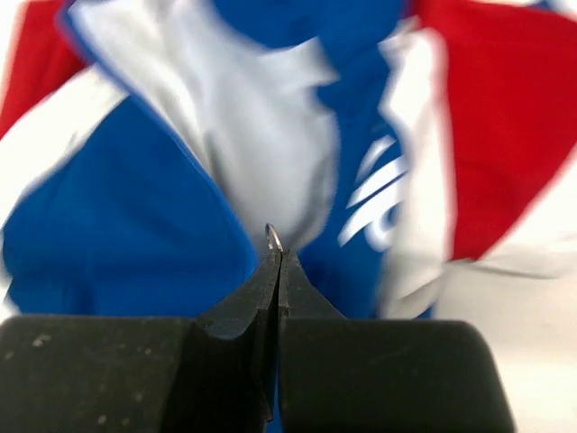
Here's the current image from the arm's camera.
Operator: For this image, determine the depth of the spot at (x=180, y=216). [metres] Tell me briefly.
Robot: The spot at (x=180, y=216) is at a depth of 0.226 m.
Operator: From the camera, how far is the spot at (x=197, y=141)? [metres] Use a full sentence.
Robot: The distance between the lens and the spot at (x=197, y=141) is 0.241 m.
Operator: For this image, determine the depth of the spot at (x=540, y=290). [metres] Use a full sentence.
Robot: The distance from the camera to the spot at (x=540, y=290) comes out to 0.258 m.
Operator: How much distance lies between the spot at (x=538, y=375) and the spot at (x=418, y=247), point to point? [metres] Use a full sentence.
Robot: As the crow flies, the spot at (x=538, y=375) to the spot at (x=418, y=247) is 0.136 m.
